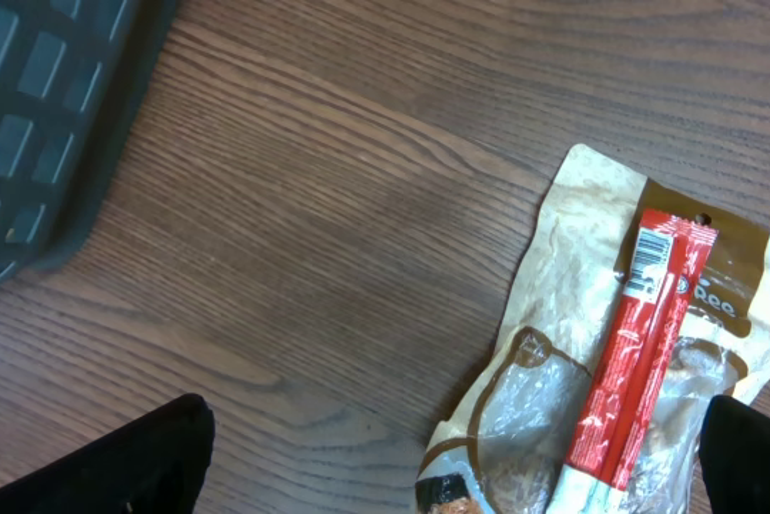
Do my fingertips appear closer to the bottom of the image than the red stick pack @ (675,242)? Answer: yes
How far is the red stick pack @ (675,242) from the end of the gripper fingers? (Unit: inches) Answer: roughly 6.4 inches
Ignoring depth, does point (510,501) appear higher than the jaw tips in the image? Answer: no
